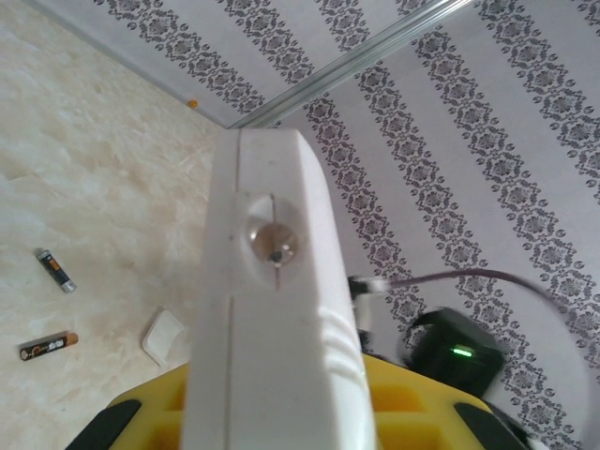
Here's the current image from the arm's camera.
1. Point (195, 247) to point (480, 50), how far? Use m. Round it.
0.67 m
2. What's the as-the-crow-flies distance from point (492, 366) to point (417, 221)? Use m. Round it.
0.47 m
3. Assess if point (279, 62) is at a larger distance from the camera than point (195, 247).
yes
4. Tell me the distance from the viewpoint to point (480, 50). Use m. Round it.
0.73 m
